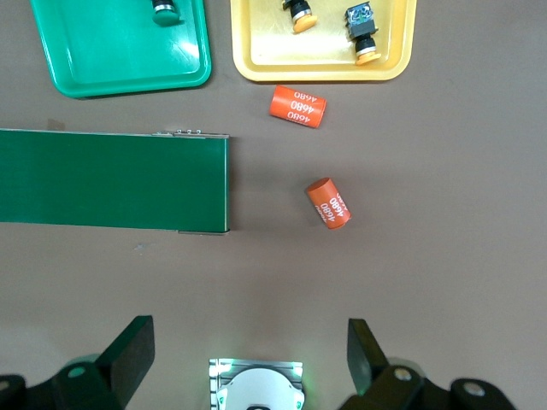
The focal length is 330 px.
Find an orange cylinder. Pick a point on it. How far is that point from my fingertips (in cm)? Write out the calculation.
Where the fingertips would meet: pixel (253, 326), depth ≈ 16.4 cm
Orange cylinder: pixel (323, 194), depth ≈ 54.2 cm
Forward = object depth - fingertip depth = 54.2 - 16.4 = 37.8 cm
Right of the fingertips ≈ 8.9 cm
Down from the fingertips ≈ -8.0 cm
Total distance = √(forward² + right² + down²) = √(37.8² + 8.9² + (-8.0)²) = 39.6 cm
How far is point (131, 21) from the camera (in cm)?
50.8
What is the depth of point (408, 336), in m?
0.67
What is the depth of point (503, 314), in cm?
65.1
